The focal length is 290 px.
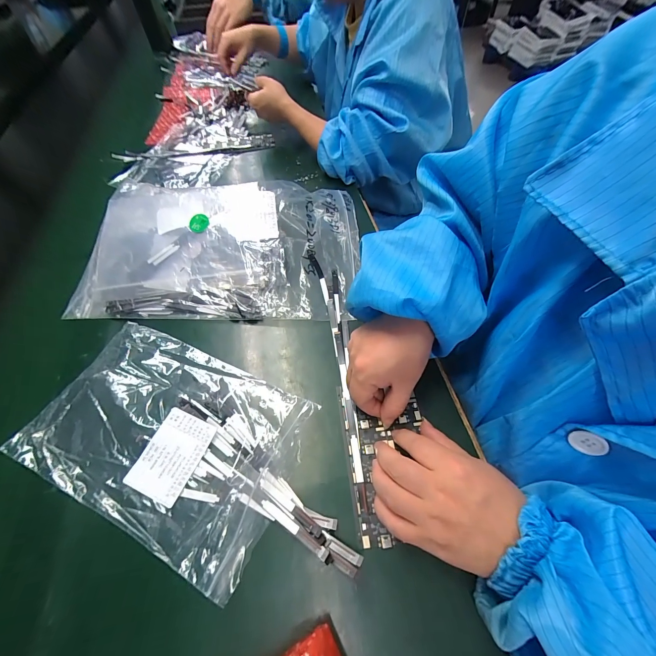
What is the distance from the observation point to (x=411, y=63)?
0.39 m

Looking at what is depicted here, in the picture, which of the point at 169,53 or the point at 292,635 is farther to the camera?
the point at 169,53

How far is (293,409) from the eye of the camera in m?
0.28

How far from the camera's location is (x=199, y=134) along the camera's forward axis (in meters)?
0.56

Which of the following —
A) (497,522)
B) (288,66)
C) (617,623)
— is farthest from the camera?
(288,66)

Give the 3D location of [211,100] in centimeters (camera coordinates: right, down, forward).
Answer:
(-26.1, -51.1, 65.5)

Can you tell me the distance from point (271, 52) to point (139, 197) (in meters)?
0.52

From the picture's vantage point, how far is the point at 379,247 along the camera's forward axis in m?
0.25

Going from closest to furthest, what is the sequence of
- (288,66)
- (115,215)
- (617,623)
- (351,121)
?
(617,623), (115,215), (351,121), (288,66)

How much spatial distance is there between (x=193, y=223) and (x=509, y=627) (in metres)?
0.45

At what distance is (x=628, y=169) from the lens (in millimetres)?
134

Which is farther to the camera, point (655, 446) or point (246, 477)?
point (246, 477)

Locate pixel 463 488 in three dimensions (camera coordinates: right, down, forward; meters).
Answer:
(0.093, 0.110, 0.200)

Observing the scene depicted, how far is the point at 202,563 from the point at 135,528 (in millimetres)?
64

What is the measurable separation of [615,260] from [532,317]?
0.198 feet

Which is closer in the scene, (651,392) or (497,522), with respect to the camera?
(651,392)

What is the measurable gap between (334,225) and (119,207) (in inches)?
11.29

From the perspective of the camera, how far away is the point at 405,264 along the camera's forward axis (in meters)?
0.24

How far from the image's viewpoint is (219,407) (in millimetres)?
282

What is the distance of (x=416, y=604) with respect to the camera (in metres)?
0.21

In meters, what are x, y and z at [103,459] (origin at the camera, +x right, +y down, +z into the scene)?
(-0.203, 0.118, 0.263)

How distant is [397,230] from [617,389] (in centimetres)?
18.1

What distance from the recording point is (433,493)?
205 mm
